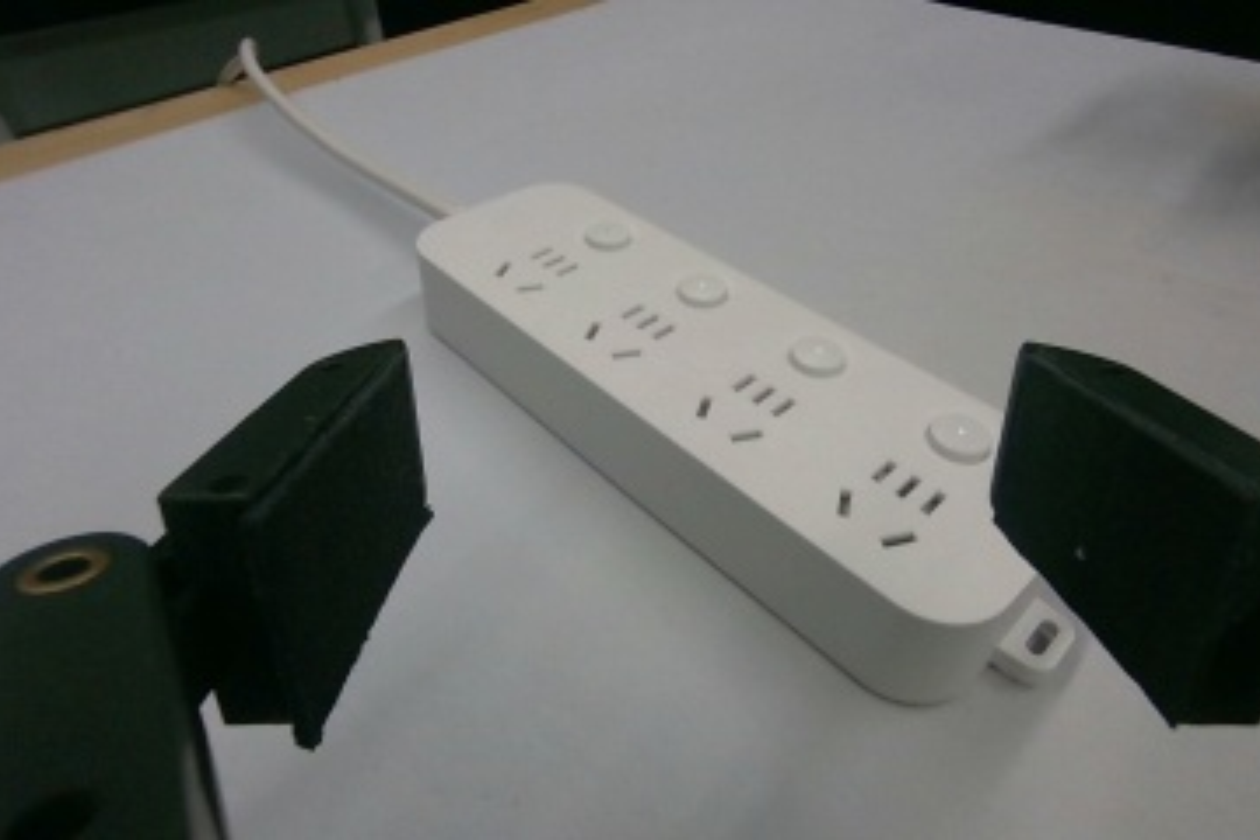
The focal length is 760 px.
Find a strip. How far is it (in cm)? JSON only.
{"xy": [736, 421], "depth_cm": 18.6}
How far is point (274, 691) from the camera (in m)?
0.074
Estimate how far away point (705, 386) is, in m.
0.195
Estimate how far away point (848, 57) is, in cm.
48.2
